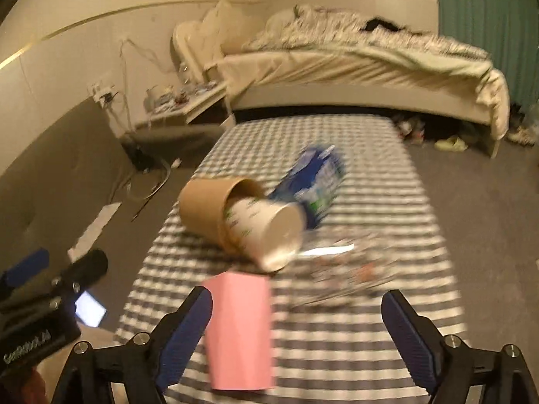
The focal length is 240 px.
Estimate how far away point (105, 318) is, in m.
0.436
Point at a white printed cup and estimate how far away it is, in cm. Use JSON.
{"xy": [271, 232], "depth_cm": 23.0}
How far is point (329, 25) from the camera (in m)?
1.332
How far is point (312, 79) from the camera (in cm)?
122.3
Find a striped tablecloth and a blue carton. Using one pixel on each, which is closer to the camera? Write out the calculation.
Striped tablecloth: at (337, 372), depth: about 18.2 cm
Blue carton: at (317, 182), depth: about 26.7 cm
Depths: 18.2 < 26.7
Closer: striped tablecloth
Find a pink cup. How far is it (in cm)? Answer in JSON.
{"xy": [240, 333], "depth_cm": 16.7}
